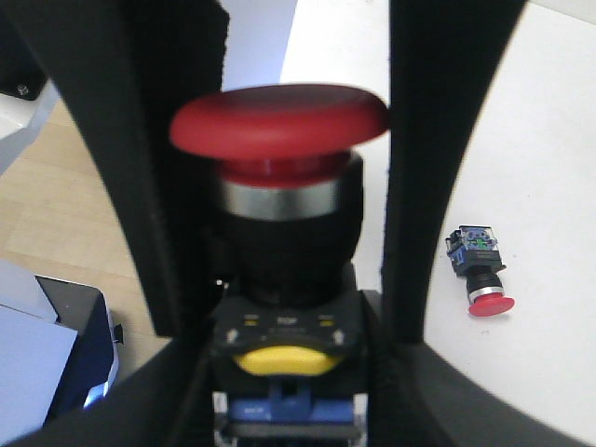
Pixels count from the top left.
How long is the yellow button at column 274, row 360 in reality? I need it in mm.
Probably 19 mm.
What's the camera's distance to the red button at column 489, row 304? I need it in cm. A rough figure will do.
Roughly 38 cm.
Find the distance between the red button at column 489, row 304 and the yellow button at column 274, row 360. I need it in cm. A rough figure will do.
I get 35 cm.
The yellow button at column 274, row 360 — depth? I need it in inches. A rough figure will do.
Its depth is about 3 in.
